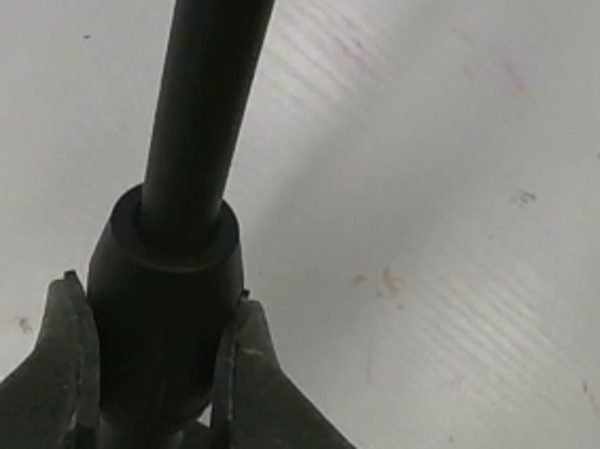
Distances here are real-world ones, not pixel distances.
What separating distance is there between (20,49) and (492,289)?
19.4cm

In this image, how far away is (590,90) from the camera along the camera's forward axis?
330mm

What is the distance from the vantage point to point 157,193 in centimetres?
11.4

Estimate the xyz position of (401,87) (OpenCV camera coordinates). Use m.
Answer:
(0.038, -0.052, 0.318)

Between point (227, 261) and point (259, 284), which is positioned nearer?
point (227, 261)

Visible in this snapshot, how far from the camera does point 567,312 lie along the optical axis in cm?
31.6

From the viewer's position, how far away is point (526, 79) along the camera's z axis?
1.071ft

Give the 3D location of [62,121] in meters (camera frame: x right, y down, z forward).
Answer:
(-0.087, -0.037, 0.295)

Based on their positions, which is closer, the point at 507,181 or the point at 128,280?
the point at 128,280

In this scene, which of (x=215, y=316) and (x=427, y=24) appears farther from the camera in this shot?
(x=427, y=24)

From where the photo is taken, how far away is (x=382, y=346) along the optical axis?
303 mm

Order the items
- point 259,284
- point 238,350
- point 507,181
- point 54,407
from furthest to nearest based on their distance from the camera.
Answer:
1. point 507,181
2. point 259,284
3. point 238,350
4. point 54,407

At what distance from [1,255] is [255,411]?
0.218 metres

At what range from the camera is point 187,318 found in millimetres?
119

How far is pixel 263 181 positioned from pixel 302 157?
1.7cm

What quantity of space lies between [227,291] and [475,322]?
20.3cm

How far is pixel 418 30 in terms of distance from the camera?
1.057ft

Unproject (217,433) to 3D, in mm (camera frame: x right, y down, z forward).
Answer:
(-9, 22, 89)

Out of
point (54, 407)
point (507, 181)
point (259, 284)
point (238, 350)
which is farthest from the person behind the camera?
point (507, 181)

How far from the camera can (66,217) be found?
29.0 centimetres

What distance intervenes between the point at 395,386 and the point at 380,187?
0.236ft

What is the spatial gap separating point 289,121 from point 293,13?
0.042 m

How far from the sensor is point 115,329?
0.120 meters
